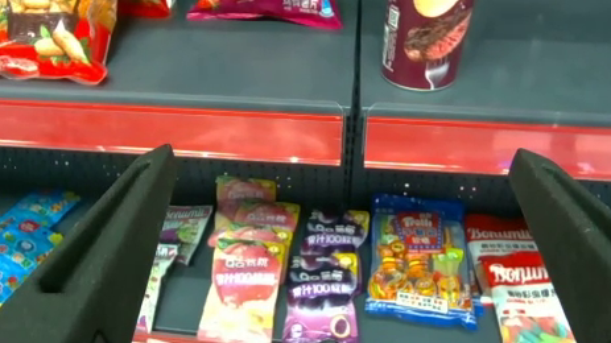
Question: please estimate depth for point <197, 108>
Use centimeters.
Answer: 34.5 centimeters

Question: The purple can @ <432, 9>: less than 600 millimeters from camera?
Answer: yes

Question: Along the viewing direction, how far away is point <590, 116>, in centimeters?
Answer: 31.4 centimeters

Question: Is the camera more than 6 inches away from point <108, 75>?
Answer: yes

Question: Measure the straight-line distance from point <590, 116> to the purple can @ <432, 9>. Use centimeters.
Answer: 14.2 centimeters

